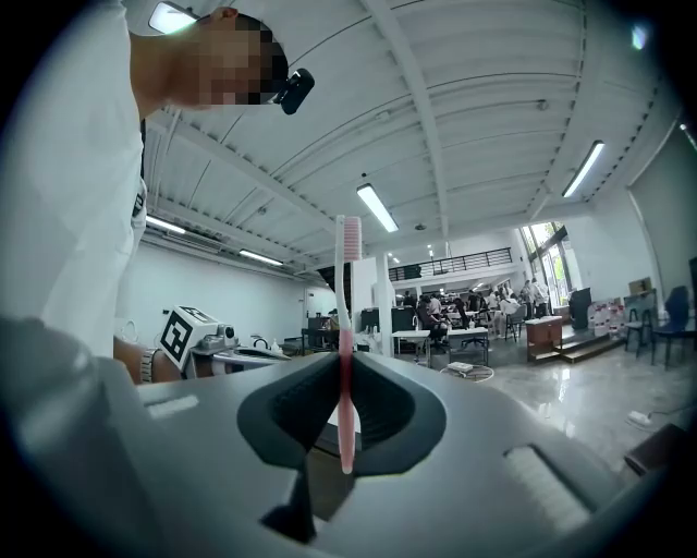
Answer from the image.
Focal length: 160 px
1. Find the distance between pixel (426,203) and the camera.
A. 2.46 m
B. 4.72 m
A. 2.46 m
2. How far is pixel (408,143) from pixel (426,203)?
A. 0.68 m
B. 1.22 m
B. 1.22 m
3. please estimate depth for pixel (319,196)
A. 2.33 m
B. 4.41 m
A. 2.33 m
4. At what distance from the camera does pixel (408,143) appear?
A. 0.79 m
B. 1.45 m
B. 1.45 m
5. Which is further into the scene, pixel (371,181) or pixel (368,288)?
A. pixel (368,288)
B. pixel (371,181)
A. pixel (368,288)
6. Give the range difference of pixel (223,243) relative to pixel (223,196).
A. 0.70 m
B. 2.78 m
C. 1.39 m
C. 1.39 m
